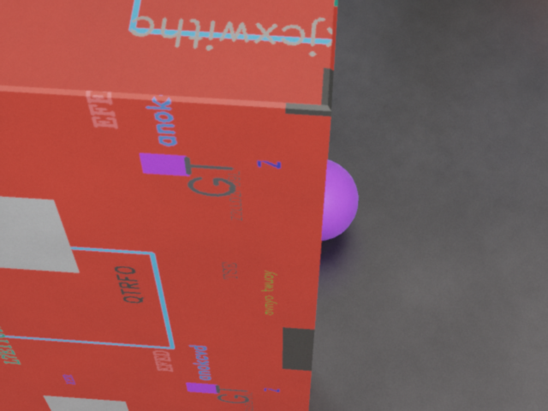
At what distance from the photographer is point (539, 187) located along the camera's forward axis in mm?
534

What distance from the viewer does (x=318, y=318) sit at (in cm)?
49.7

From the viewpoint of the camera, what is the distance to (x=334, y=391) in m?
0.48

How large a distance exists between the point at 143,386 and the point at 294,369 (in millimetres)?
56

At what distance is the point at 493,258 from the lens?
1.684ft

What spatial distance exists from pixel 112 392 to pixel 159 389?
0.02m

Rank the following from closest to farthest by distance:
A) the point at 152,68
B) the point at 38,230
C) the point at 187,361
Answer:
1. the point at 152,68
2. the point at 38,230
3. the point at 187,361

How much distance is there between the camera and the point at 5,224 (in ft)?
0.85

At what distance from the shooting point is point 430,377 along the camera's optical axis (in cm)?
48.2

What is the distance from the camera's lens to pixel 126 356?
32.9 cm

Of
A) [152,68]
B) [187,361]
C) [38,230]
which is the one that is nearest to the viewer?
[152,68]

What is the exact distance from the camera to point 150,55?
215 millimetres

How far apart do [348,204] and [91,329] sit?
0.21 meters

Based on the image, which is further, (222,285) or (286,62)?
(222,285)

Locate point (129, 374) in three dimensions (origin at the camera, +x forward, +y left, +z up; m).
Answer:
(0.342, 0.047, -0.055)

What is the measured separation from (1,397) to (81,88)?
0.635ft

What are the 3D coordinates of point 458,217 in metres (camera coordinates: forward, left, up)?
(0.525, -0.092, -0.006)

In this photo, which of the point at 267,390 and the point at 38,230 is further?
the point at 267,390

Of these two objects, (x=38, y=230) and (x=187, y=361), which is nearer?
(x=38, y=230)

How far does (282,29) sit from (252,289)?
8.6 cm

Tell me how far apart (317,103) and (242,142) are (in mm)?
21

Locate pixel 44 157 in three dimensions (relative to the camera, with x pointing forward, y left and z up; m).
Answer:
(0.232, 0.051, 0.011)

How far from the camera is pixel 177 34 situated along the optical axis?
0.22 meters
